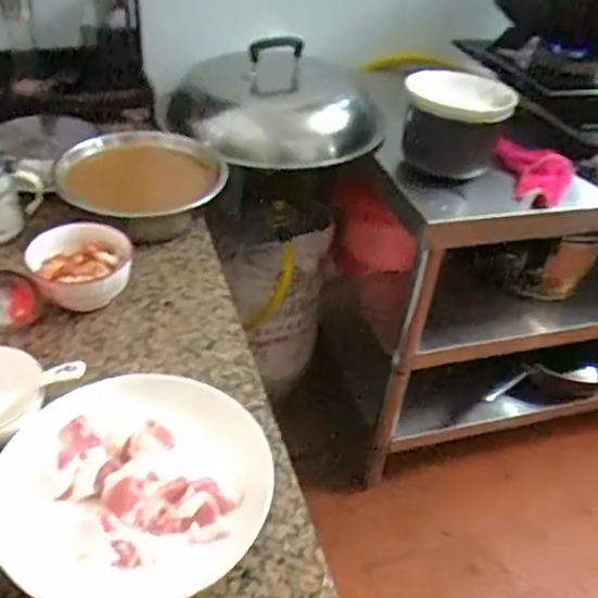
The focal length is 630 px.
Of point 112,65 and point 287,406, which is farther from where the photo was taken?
point 287,406

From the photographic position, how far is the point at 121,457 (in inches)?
22.57

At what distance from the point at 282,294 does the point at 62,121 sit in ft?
1.796

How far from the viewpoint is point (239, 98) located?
117.5cm

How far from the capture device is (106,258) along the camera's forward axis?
0.744 meters

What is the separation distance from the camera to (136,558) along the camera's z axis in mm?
503

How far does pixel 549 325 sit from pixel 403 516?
0.536 metres

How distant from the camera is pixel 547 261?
1.186 metres

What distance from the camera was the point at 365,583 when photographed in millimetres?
1314

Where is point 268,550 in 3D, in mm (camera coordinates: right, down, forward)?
(-26, 211, 534)

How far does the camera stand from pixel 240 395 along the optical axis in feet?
2.190

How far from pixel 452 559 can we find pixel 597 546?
404 mm

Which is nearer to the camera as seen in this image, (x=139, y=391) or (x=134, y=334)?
(x=139, y=391)

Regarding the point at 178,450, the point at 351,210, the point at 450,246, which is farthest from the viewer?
the point at 351,210

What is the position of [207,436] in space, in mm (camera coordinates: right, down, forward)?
(-85, 128, 591)

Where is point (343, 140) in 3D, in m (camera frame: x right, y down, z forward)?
(0.084, -0.298, 1.190)

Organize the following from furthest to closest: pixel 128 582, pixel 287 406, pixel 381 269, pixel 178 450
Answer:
pixel 287 406 → pixel 381 269 → pixel 178 450 → pixel 128 582

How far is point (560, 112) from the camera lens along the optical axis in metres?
1.207

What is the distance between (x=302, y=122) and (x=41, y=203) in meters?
0.468

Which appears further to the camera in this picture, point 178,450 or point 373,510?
point 373,510

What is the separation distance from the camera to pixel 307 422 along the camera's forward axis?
58.10 inches

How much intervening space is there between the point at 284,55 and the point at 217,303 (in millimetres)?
611

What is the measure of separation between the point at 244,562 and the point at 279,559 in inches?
1.14
